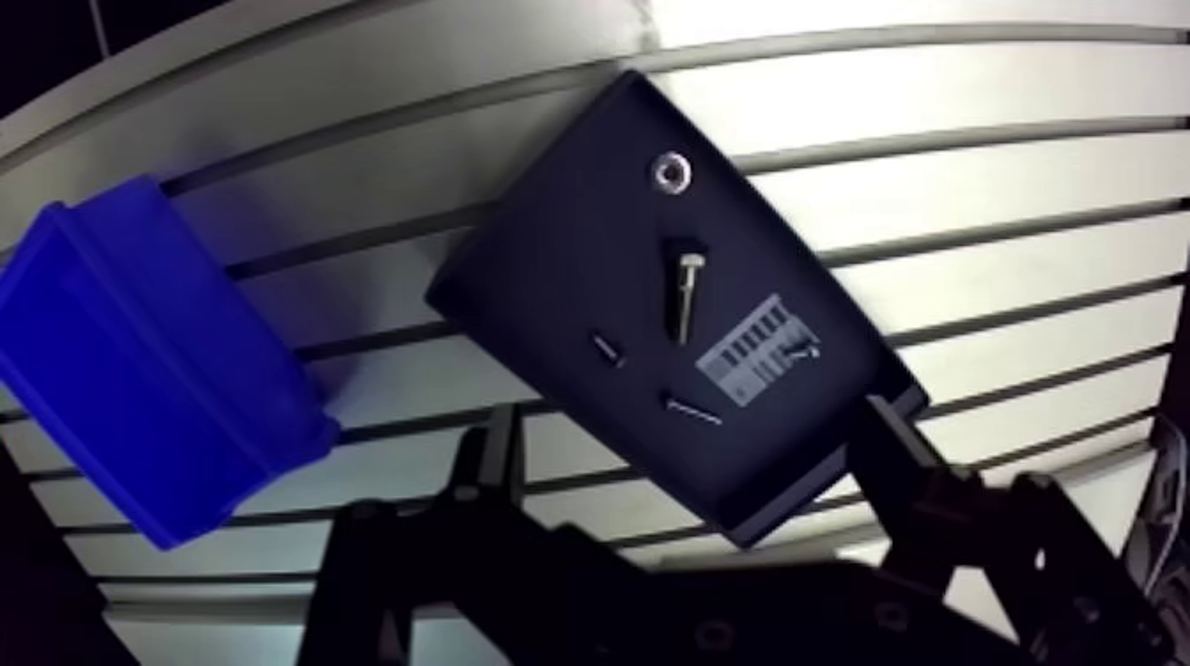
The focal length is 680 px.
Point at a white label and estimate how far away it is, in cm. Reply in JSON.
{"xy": [758, 367], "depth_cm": 31.4}
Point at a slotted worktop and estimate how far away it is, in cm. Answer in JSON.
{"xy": [1010, 231], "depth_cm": 29.2}
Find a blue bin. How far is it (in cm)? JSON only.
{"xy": [144, 381], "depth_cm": 32.4}
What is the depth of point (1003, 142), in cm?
27.0
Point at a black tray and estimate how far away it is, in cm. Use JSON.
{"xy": [567, 231], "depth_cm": 28.9}
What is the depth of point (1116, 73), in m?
0.245
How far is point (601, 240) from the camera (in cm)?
29.0
